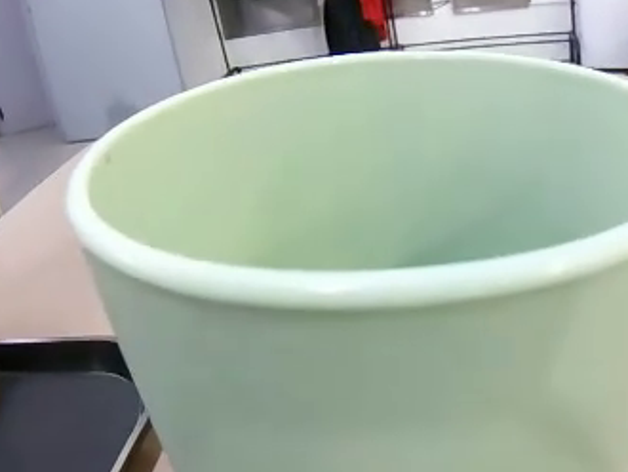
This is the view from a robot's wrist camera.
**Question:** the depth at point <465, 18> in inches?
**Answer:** About 144.2 inches

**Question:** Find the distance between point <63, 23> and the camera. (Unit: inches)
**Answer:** About 145.7 inches

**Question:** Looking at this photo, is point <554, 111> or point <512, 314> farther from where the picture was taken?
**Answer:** Point <554, 111>

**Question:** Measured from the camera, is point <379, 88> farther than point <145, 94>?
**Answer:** No

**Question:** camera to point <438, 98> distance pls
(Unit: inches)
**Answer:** About 4.5 inches

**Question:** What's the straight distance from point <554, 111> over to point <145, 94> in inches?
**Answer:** About 154.0 inches

